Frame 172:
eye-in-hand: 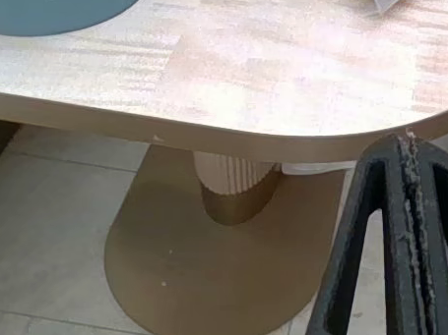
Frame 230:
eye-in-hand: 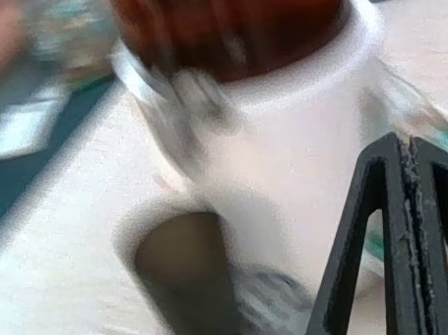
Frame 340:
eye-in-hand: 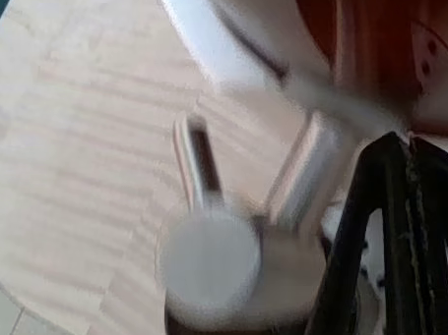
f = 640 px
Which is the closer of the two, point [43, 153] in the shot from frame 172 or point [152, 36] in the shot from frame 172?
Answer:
Of point [43, 153] in the shot from frame 172 and point [152, 36] in the shot from frame 172, the shallower in depth is point [152, 36] in the shot from frame 172.
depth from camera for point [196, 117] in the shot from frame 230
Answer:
The camera depth at point [196, 117] in the shot from frame 230 is 0.439 m.
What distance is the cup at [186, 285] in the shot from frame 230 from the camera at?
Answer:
The cup at [186, 285] in the shot from frame 230 appears at a camera distance of 0.455 m.
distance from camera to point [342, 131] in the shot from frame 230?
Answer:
Measured from the camera, point [342, 131] in the shot from frame 230 is 0.478 m away.
